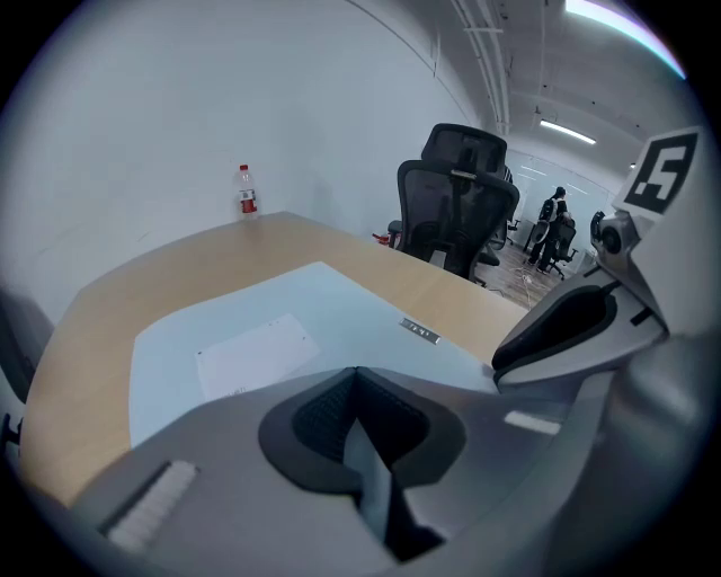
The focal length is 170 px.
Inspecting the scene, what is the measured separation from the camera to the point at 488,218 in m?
0.599

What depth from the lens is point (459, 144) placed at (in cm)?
44.7

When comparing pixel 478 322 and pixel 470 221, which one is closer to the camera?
pixel 478 322

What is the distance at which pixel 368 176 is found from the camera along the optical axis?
1.023m

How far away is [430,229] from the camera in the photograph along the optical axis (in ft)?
2.541

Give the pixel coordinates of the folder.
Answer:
(281, 314)

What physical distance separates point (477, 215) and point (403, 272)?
0.574 meters

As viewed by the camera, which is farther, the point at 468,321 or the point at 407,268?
the point at 407,268

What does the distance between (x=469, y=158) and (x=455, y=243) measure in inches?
16.09

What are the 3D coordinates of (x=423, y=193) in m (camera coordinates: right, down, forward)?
(0.281, -0.403, 0.660)

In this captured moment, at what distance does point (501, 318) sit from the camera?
0.237m

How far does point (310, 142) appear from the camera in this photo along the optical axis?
66.2 centimetres

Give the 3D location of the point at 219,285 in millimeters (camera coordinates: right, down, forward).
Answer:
(-262, 0, 268)

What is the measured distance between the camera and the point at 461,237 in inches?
28.70

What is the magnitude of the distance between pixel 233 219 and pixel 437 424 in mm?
839

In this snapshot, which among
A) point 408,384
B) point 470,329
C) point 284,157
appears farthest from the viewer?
point 284,157

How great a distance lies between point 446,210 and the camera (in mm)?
667

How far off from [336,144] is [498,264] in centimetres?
153.5
